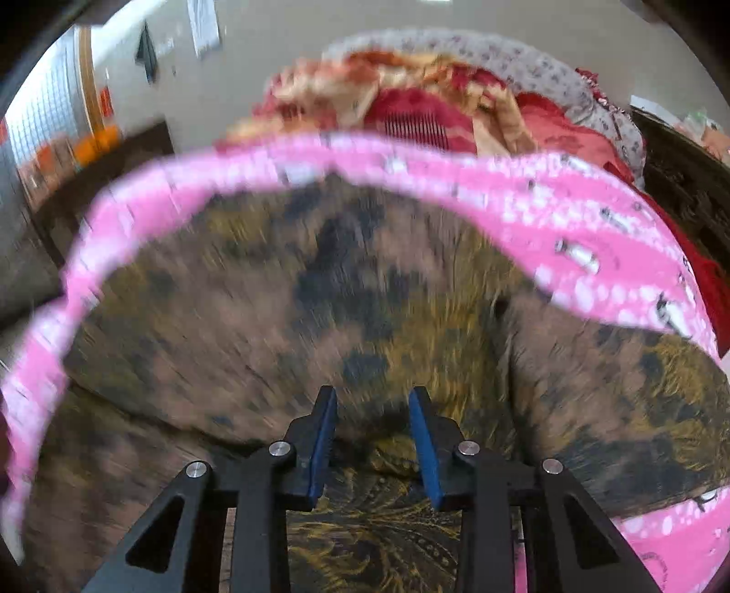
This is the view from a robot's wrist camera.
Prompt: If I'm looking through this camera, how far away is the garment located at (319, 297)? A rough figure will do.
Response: 7 inches

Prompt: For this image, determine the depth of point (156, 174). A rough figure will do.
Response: 13 inches

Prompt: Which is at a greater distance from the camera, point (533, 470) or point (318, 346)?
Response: point (318, 346)

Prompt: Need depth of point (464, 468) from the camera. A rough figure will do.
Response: 3 inches

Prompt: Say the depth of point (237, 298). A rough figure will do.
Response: 7 inches

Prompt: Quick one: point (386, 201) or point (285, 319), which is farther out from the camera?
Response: point (386, 201)

